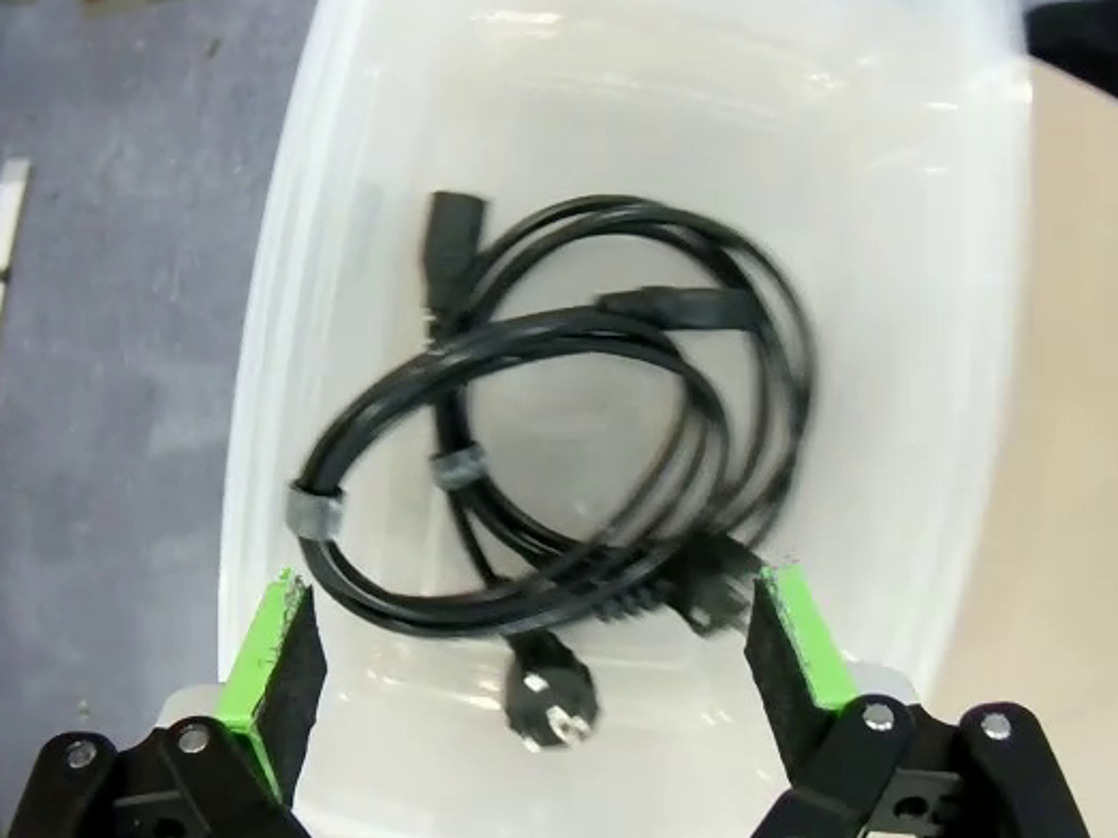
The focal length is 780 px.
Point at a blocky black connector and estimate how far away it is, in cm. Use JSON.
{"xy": [550, 691], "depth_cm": 27.0}
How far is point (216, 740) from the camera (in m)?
0.095
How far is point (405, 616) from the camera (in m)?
0.240
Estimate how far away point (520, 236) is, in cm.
28.5
